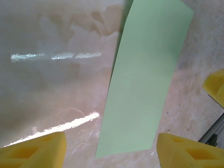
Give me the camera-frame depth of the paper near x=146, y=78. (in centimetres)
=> 18.6cm.
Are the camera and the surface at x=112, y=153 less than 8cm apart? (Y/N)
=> N.
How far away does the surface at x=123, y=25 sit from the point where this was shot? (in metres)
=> 0.146m.
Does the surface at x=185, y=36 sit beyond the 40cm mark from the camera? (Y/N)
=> N.
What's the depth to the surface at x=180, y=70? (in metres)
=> 0.247m.
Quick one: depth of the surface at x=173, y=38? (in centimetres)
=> 21.4cm.
